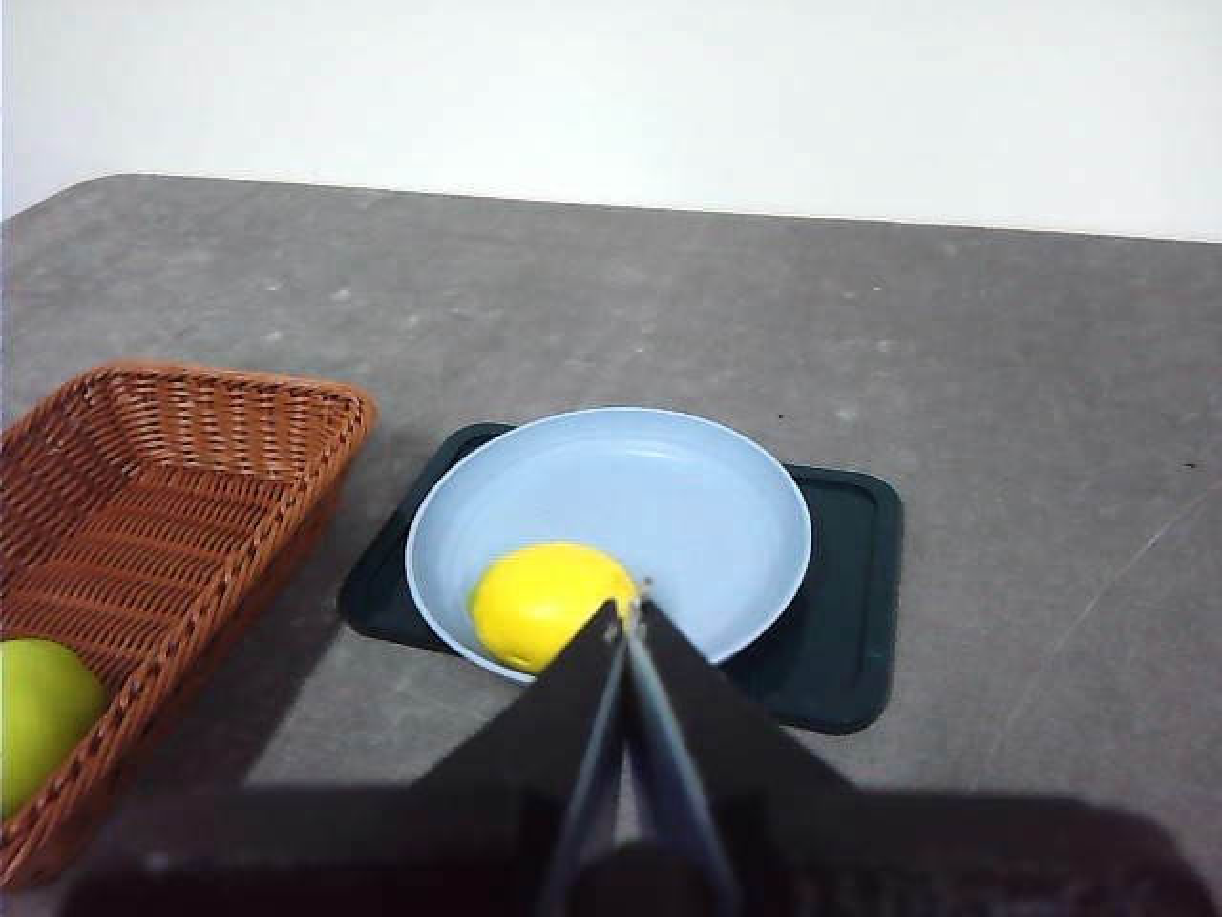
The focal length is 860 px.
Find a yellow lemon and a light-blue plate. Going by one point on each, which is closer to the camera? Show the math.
Yellow lemon: at (537, 597), depth ≈ 35.8 cm
Light-blue plate: at (669, 491), depth ≈ 47.1 cm
Compare the depths: 35.8 < 47.1
Closer: yellow lemon
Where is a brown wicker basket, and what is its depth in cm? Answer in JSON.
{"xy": [167, 491], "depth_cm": 49.3}
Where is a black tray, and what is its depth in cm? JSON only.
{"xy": [816, 667], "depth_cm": 38.5}
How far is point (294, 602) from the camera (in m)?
0.438
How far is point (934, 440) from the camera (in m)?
0.509
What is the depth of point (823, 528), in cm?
45.5
